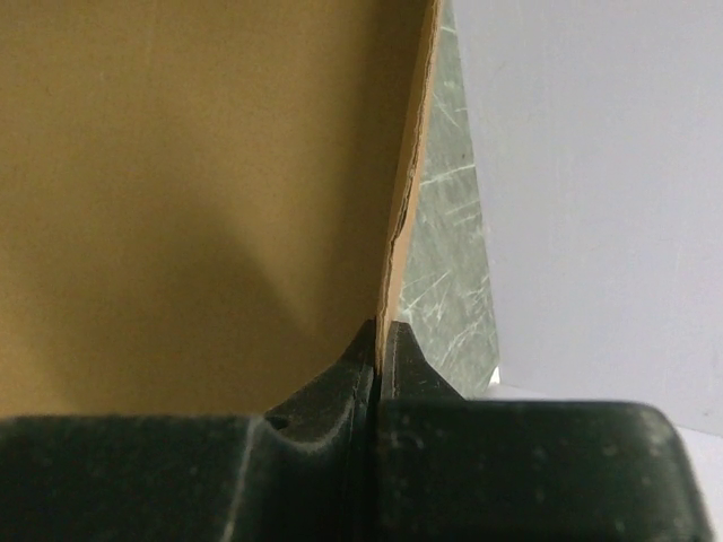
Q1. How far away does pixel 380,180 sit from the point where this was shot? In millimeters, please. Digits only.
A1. 158

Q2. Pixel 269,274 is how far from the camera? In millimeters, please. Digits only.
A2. 164

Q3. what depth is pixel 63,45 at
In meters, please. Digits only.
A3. 0.175

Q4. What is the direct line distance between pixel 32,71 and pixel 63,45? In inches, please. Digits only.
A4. 0.6

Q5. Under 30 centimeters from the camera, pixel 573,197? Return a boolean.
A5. false

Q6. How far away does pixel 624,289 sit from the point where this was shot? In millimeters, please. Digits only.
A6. 572

